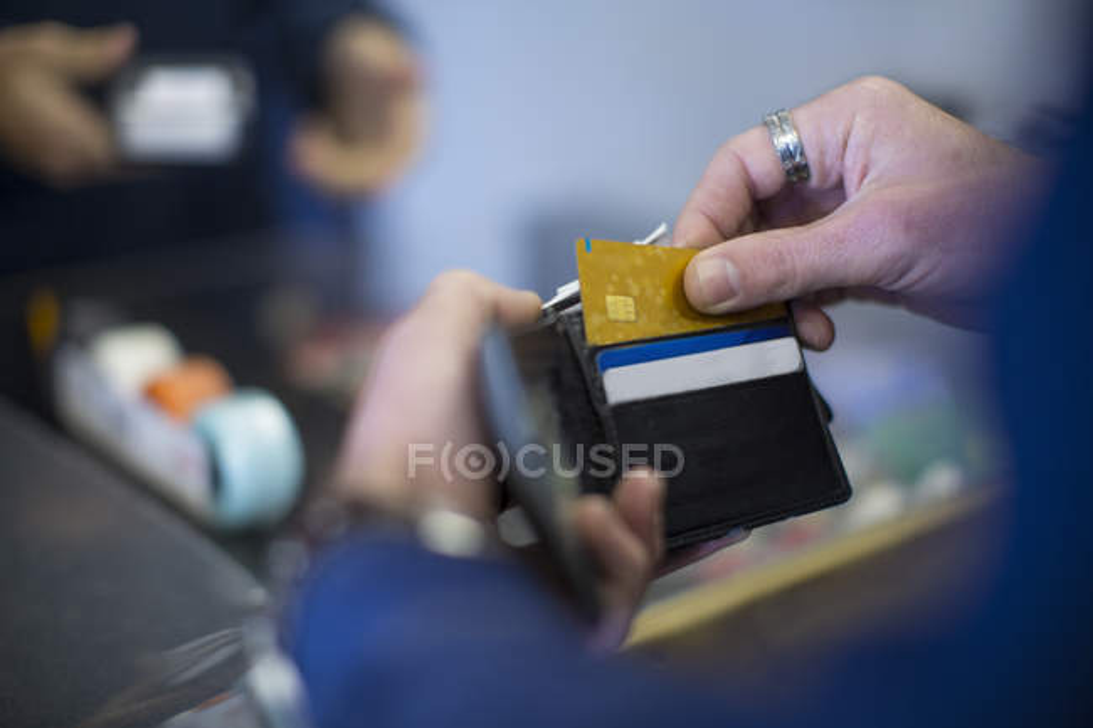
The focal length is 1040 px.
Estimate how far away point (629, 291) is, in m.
0.419
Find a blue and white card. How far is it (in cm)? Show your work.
Pixel: (698, 362)
Edge pixels: (602, 377), (799, 347)
Apparent span = sqrt((799 - 602)^2 + (377 - 347)^2) = 199 px
Actual span ≈ 8.3 cm
Distance from the camera = focal length * actual span / apparent span = 1040 * 8.3 / 199 = 43.4 cm
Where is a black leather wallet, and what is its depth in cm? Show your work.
Pixel: (703, 426)
Edge pixels: (522, 372), (848, 493)
Apparent span = sqrt((848 - 522)^2 + (493 - 372)^2) = 348 px
Actual span ≈ 14.4 cm
Distance from the camera = focal length * actual span / apparent span = 1040 * 14.4 / 348 = 43.0 cm
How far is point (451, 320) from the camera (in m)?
0.414
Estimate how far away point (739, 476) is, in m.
0.435
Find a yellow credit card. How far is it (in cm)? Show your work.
Pixel: (644, 293)
Edge pixels: (577, 274), (786, 315)
Apparent span = sqrt((786 - 577)^2 + (315 - 274)^2) = 213 px
Actual span ≈ 8.6 cm
Distance from the camera = focal length * actual span / apparent span = 1040 * 8.6 / 213 = 42.0 cm
